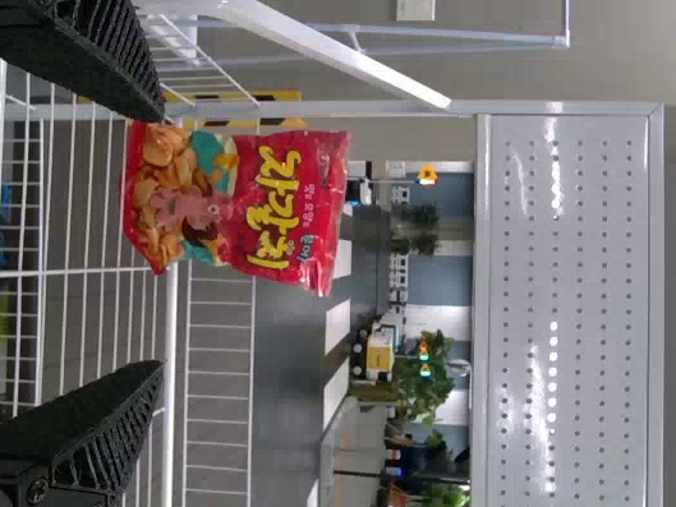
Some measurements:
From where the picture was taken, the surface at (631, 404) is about 50.8 centimetres away.
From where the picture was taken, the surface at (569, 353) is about 51.6 centimetres away.
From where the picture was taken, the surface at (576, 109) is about 51.5 centimetres away.
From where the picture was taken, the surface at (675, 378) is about 228.9 centimetres away.
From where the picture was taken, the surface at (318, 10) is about 161.3 centimetres away.
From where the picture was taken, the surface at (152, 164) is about 49.3 centimetres away.
